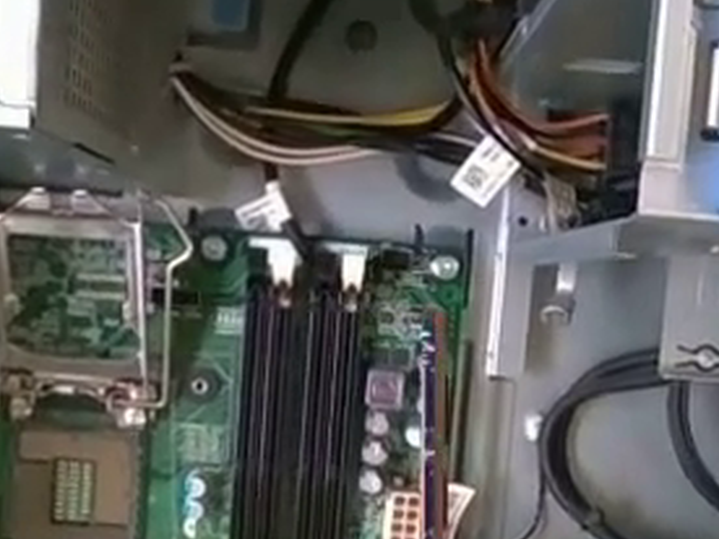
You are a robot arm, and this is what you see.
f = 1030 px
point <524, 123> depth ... 11.6 inches.
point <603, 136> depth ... 11.9 inches.
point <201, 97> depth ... 12.2 inches.
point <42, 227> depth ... 11.8 inches.
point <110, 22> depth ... 9.1 inches.
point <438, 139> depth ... 12.7 inches.
